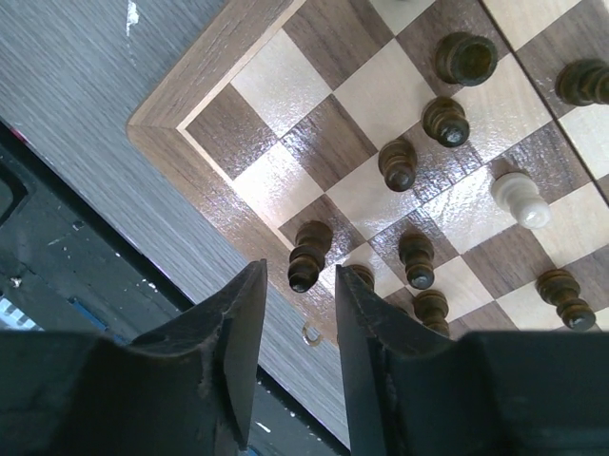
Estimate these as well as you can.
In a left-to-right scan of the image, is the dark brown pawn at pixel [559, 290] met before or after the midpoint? After.
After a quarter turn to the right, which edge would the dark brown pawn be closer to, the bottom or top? Bottom.
